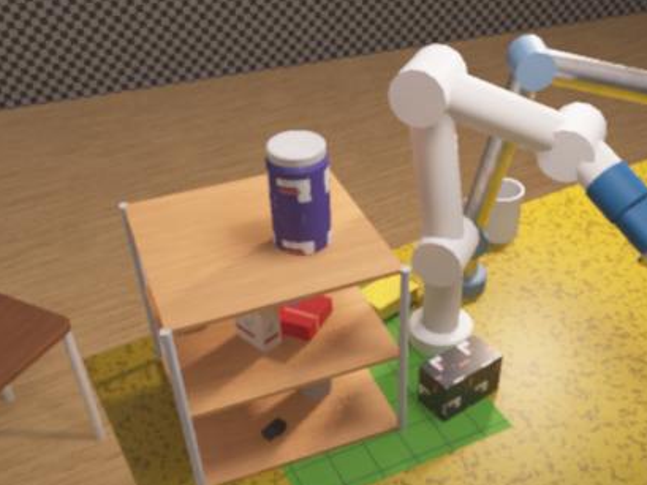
From the look of it, pixel [450, 78] is 106.1 cm from the camera.
Comparing the box seen at [459, 378] with the jar seen at [299, 191], the nearer to the camera is the jar.
As the crow flies, the jar seen at [299, 191] to the box seen at [459, 378] is 39.5 cm.
The distance from the camera to pixel [567, 244] is 155.0 cm.
